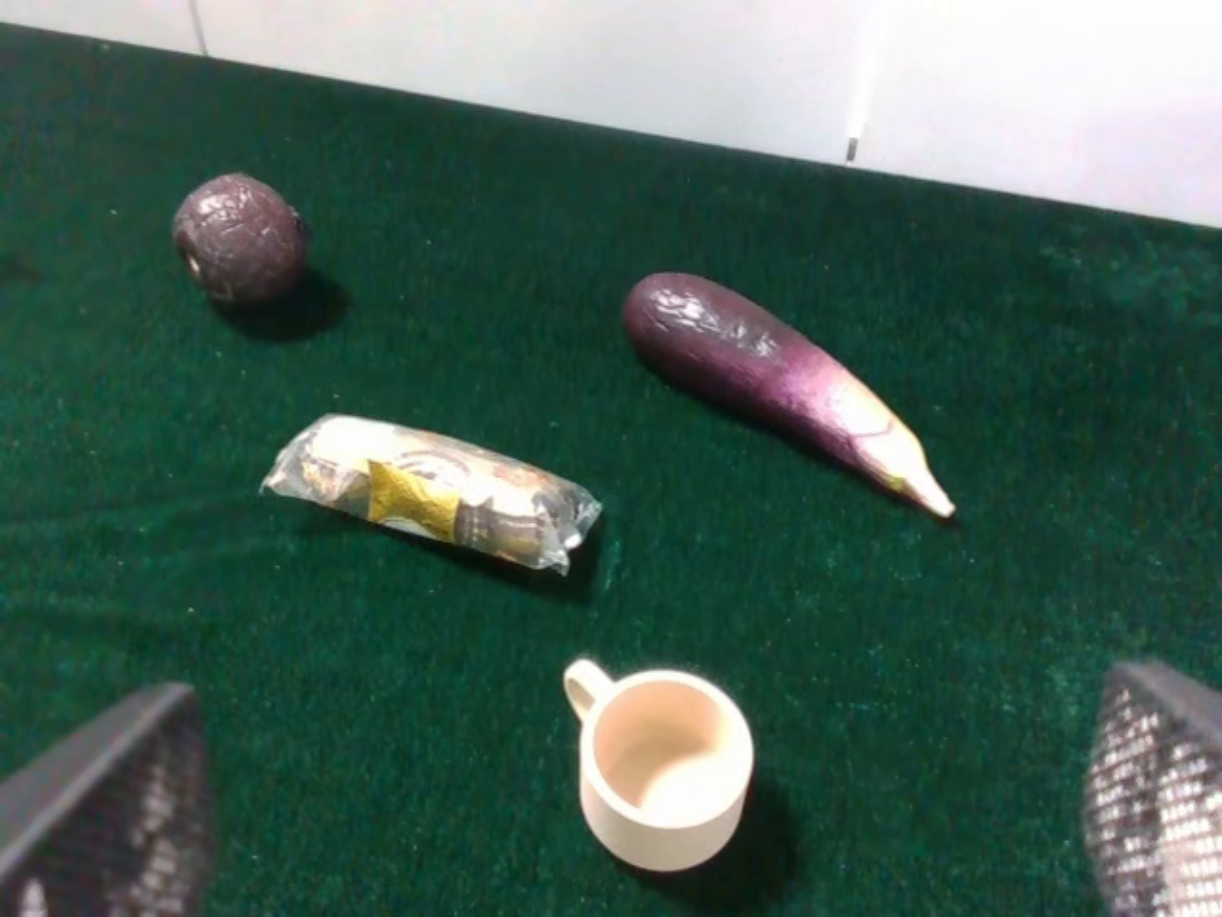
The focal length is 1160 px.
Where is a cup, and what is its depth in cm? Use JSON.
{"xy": [669, 749], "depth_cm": 40.6}
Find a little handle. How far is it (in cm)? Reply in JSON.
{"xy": [587, 682], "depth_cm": 39.5}
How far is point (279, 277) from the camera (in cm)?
55.4
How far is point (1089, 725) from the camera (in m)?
0.426
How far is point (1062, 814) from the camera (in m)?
0.402
